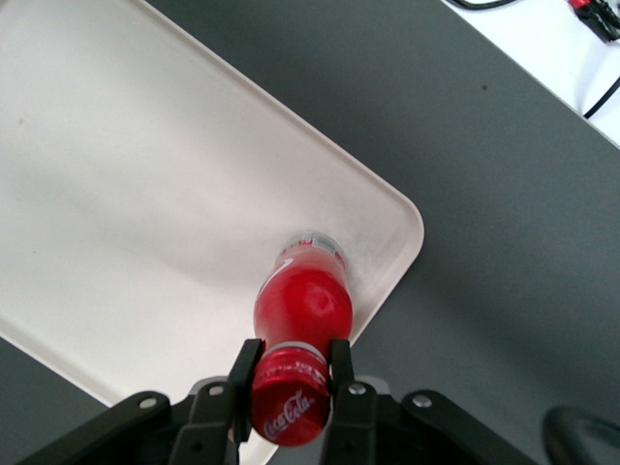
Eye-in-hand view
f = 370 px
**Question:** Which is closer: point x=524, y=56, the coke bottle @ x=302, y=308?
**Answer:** The coke bottle @ x=302, y=308

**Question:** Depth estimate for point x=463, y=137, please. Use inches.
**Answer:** 12.4 inches

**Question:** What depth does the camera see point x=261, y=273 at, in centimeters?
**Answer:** 30.3 centimeters

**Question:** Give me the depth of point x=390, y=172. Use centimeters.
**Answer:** 31.1 centimeters

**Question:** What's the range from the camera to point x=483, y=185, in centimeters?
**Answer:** 31.8 centimeters

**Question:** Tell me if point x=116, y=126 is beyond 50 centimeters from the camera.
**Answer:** Nope

